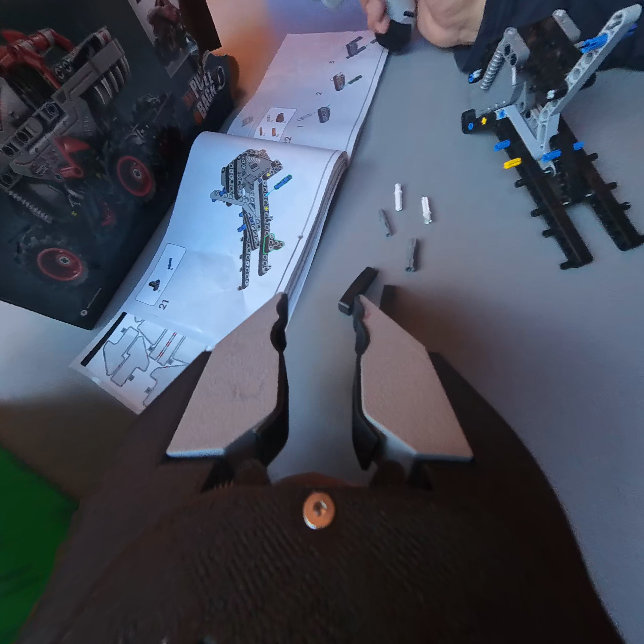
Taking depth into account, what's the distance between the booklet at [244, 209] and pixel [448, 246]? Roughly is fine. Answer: 158 mm
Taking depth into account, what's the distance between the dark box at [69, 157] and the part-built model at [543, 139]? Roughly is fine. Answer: 313 mm
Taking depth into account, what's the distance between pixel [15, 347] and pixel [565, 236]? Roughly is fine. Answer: 413 mm
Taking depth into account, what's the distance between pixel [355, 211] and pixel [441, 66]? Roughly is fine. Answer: 188 mm
